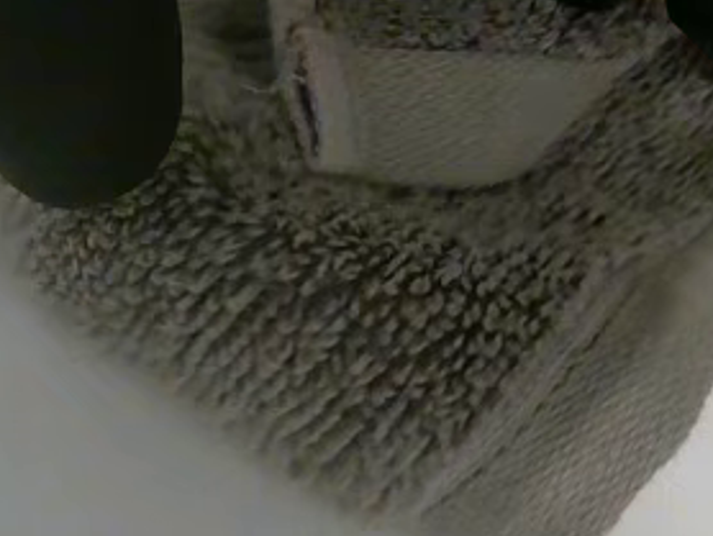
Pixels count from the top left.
Q: How far into the scene is point x=109, y=455, counting from the camera? No need to be exact.
A: 14 centimeters.
Q: How far into the scene is point x=39, y=296, counting from the camera? No need to be exact.
A: 14 centimeters.
Q: How far into the scene is point x=132, y=303, counting from the camera? No need to be exact.
A: 14 centimeters.
Q: How far into the scene is point x=52, y=524, counting from the camera? No need to be exact.
A: 13 centimeters.
Q: How far into the scene is point x=355, y=375, counting from the camera? No need to be exact.
A: 14 centimeters.
